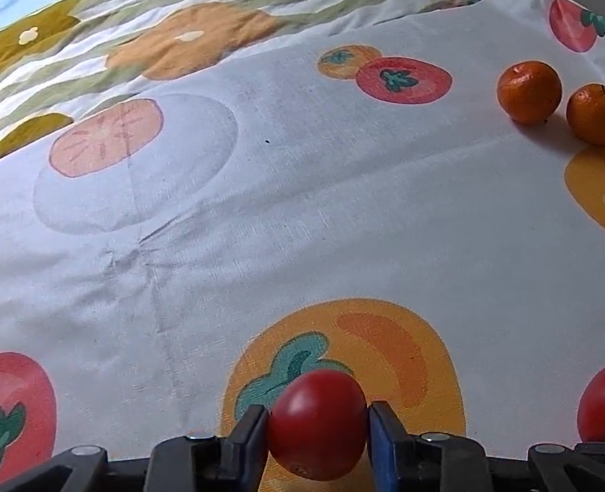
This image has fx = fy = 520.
Prompt: Guess how far pixel 148,185 is from the lens.
Response: Roughly 27.9 centimeters from the viewpoint.

Prompt: distance from camera to pixel 455,69?
Response: Around 32.5 centimeters.

Prompt: Which one is closer to the lens, pixel 268,134 or pixel 564,356, in this image?
Response: Pixel 564,356, it seems.

